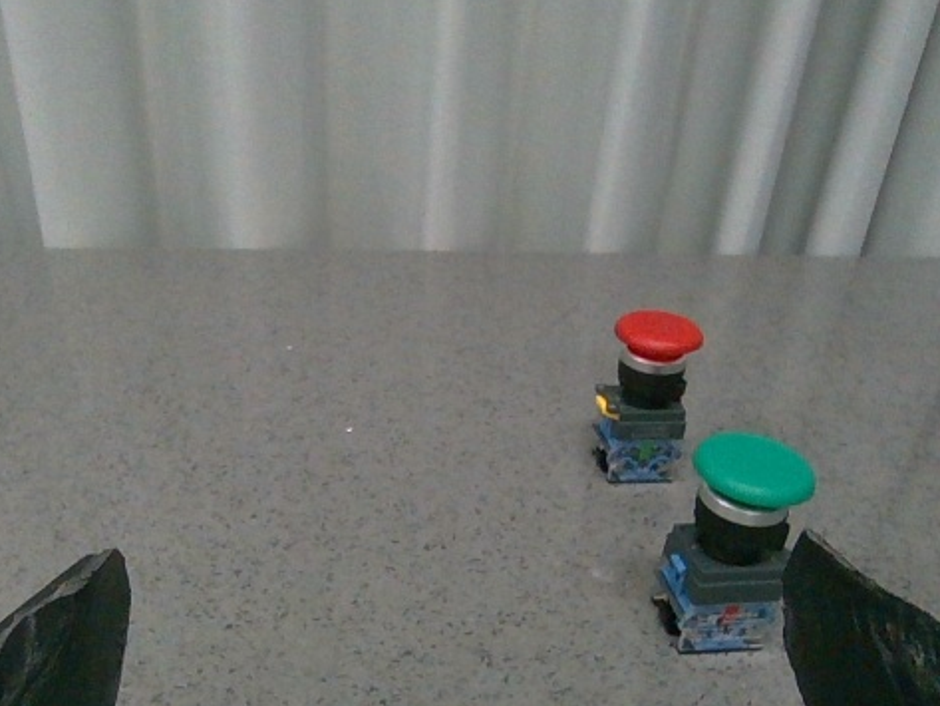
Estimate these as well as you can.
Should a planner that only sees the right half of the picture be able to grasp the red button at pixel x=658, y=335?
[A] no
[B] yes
[B] yes
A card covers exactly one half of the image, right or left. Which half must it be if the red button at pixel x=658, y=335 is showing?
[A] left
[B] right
[A] left
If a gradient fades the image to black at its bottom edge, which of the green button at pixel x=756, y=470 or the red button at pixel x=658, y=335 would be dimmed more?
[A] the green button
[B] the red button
[A] the green button
